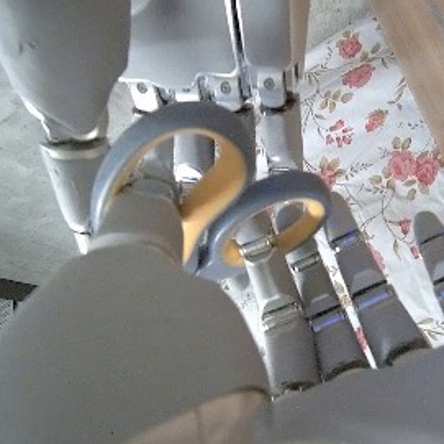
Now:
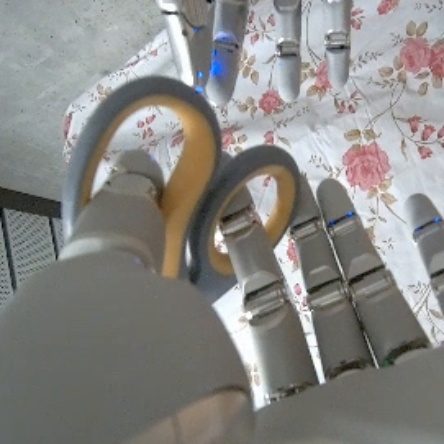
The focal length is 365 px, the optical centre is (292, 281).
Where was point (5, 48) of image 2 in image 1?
[34, 164]
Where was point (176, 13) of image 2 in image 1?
moved
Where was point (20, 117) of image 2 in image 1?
[42, 219]
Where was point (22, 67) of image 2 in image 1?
[47, 179]
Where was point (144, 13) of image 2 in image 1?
hidden
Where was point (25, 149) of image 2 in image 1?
[44, 247]
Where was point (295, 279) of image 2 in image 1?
hidden
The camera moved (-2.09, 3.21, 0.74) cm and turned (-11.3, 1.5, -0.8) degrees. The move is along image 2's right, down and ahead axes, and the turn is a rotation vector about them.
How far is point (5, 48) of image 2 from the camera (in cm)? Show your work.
Match in image 1: (34, 164)
Lens distortion: small, but non-square pixels can throw off triangulation
Estimated depth ≈ 90.0 cm
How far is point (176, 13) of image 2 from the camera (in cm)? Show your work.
Match in image 1: it moved, so can't triangulate
Estimated depth ≈ 14.9 cm
